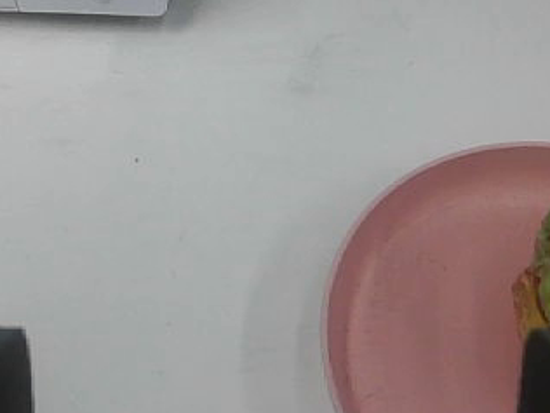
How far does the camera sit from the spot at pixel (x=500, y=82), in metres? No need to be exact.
0.50
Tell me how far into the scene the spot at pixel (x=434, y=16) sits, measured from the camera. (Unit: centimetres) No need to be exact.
54
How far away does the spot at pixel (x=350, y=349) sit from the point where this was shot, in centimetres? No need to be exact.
39
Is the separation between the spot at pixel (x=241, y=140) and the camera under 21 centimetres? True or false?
false
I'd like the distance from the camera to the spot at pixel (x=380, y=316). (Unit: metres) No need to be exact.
0.40
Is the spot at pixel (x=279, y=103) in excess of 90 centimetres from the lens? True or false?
false
